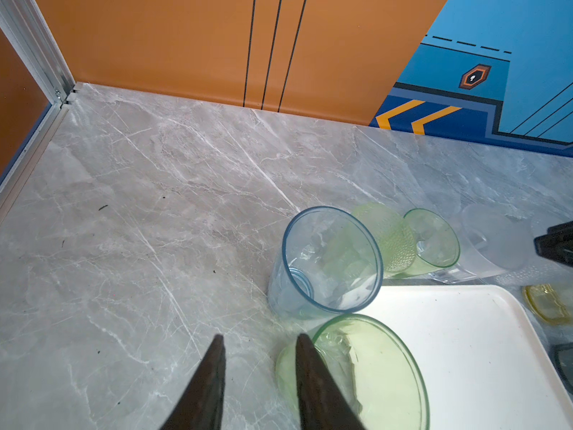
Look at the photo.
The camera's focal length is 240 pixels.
Along the camera's viewing axis, pixel column 414, row 168 is 49 centimetres out.
The estimated depth of pixel column 431, row 178 from the camera is 49 centimetres.
The real-world distance between pixel column 414, row 168 and pixel column 345, row 222 is approximately 34 centimetres.
The distance between the lens and pixel column 309, row 114 is 51 centimetres.
